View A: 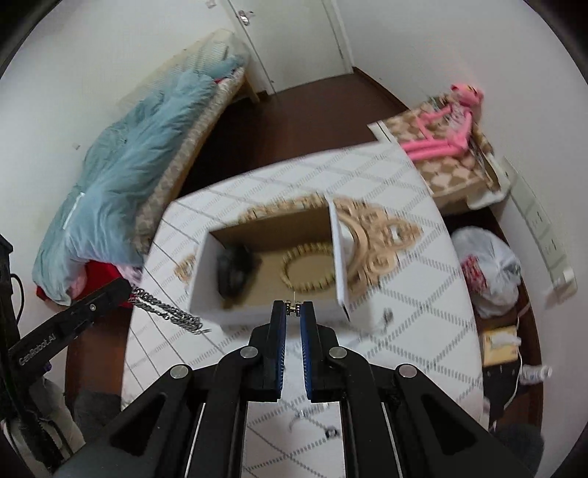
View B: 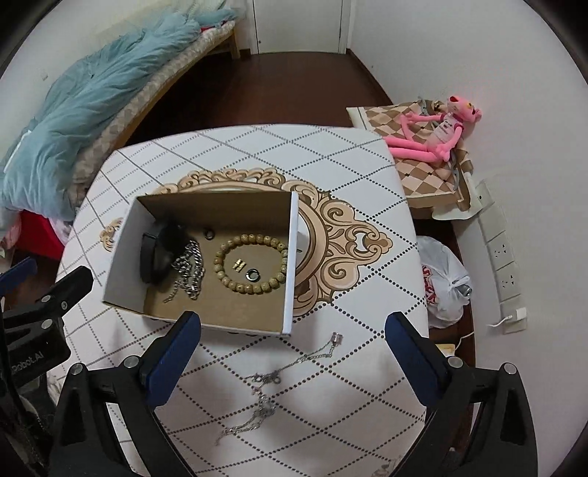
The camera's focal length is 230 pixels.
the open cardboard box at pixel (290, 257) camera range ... 166 mm
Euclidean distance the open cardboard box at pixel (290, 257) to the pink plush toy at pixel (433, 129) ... 775 mm
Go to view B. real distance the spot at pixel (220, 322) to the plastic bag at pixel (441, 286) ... 519 mm
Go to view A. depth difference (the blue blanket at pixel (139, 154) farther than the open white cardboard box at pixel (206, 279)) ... 307 mm
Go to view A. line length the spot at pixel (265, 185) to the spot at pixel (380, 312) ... 307 mm
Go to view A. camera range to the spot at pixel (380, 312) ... 237 mm
